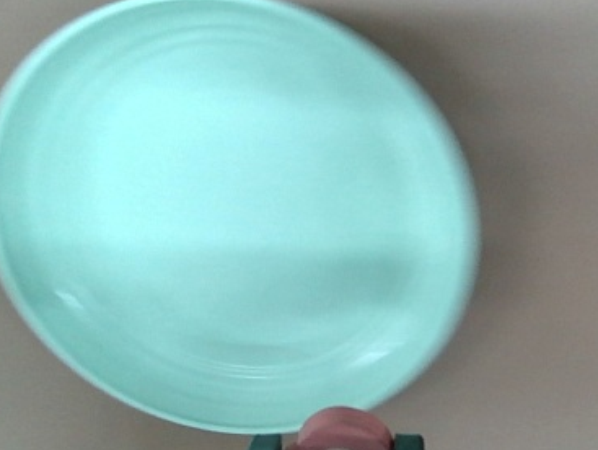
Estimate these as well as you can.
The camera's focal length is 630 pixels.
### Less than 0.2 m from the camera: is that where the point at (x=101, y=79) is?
No.

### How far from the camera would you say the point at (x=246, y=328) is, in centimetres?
Approximately 30.0 cm.

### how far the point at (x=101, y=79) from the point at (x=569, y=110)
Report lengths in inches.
Approximately 7.3 in.

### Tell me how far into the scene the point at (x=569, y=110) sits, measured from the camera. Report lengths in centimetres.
Approximately 24.5 cm.

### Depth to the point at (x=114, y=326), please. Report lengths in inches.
Approximately 11.9 in.

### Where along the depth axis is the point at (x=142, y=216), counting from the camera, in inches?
Approximately 11.2 in.

